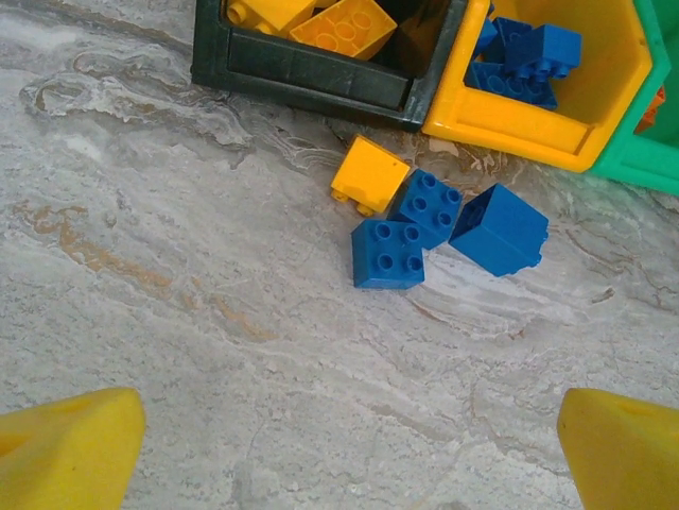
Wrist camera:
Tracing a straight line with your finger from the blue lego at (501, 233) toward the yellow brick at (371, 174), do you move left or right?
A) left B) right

A

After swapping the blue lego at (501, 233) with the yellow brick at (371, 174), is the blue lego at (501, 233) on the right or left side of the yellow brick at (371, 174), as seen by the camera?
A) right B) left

B

